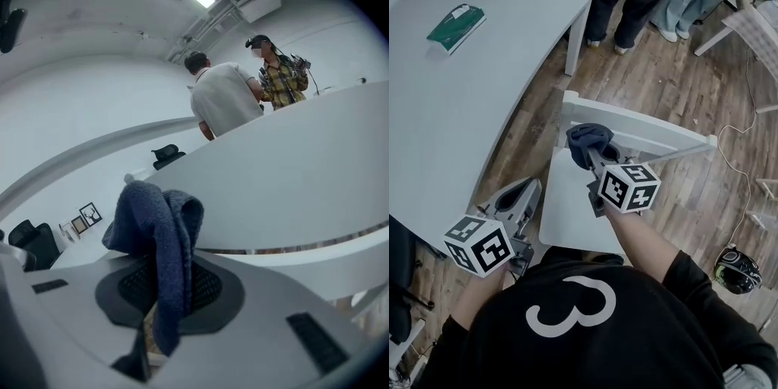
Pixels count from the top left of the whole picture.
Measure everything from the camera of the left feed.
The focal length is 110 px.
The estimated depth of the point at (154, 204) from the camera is 54 mm.
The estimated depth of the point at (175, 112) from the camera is 1492 mm.
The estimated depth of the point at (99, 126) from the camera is 812 mm.
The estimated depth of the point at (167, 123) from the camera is 1486 mm.
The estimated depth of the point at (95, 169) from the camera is 877 mm.
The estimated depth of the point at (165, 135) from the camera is 1490 mm.
